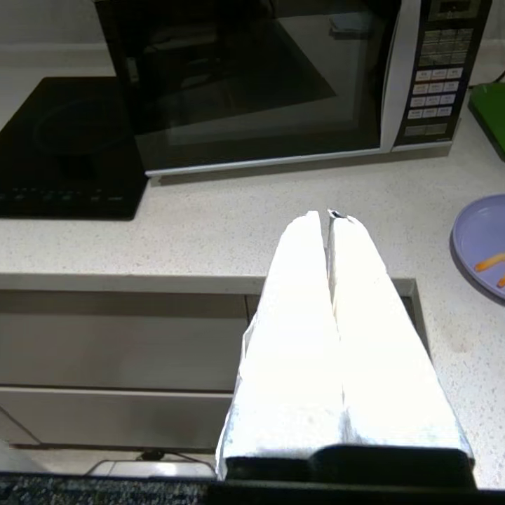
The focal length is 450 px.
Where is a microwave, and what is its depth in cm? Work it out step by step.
Location: (264, 81)
Edge pixels: (120, 88), (466, 88)
Apparent size = 466 - 120 = 346 px
Real size ≈ 47.5 cm
Distance from the camera = focal length * real size / apparent size = 450 * 47.5 / 346 = 61.8 cm
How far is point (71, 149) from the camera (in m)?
0.77
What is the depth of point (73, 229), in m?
0.65
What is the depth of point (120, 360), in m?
0.81
